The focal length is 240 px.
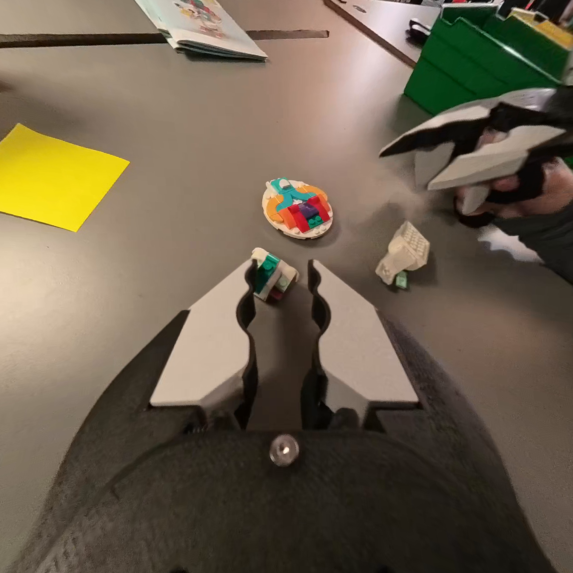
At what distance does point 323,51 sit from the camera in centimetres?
41.3

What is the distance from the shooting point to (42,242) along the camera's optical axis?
5.92 inches

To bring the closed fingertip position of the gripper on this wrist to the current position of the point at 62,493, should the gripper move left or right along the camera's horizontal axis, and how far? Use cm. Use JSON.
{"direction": "left", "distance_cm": 4.4}

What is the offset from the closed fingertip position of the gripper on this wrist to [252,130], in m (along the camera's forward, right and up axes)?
(0.108, -0.037, 0.154)

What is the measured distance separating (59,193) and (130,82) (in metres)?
0.160

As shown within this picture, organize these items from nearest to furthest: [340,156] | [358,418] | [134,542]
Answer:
[134,542], [358,418], [340,156]

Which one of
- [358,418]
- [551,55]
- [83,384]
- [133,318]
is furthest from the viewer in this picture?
[551,55]

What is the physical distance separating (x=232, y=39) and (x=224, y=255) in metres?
0.341

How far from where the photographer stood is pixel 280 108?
29.4 cm

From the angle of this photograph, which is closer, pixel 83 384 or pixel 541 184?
pixel 83 384

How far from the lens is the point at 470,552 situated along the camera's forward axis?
0.038 m

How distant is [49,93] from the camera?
20.8 centimetres

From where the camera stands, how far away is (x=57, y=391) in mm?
120

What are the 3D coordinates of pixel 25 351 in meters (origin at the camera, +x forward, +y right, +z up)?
(0.124, -0.135, -0.034)

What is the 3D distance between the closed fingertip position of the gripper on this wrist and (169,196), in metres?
0.117

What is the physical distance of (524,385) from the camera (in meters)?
0.198

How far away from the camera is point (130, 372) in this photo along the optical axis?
0.229 feet

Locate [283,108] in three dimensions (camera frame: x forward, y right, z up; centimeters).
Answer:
(29.6, -0.4, 21.9)

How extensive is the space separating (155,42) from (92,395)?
1.289ft

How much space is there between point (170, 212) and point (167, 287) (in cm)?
6.4

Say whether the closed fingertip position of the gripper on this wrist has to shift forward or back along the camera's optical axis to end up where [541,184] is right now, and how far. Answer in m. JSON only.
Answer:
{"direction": "forward", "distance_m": 0.042}

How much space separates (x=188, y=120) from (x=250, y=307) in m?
0.236

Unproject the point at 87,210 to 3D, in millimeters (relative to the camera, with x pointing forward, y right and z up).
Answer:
(168, -139, 53)

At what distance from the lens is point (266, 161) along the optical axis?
0.797 feet

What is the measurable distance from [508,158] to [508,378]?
6.68 inches

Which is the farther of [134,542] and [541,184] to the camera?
[541,184]

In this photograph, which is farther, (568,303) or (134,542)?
(568,303)
